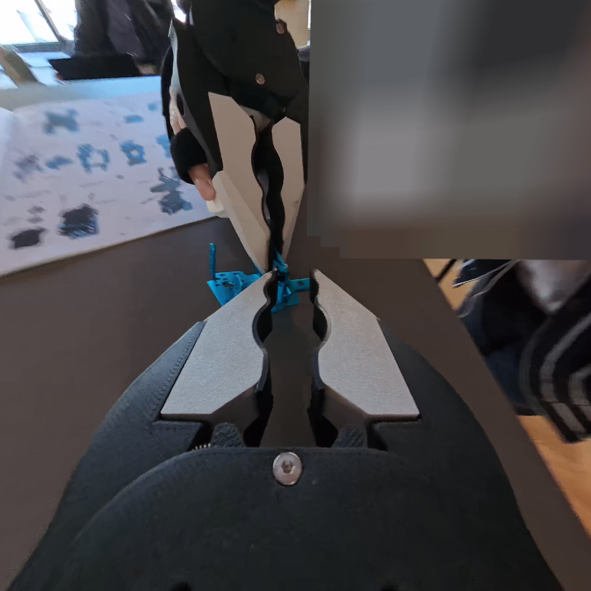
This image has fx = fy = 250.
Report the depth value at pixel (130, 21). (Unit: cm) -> 128.0 cm
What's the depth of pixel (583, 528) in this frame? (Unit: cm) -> 12.8 cm
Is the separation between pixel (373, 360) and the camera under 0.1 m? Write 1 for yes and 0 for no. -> 1
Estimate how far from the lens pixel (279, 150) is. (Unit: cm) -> 15.9 cm
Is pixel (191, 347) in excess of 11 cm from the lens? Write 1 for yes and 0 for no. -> 0
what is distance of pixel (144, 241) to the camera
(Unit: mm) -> 218 mm
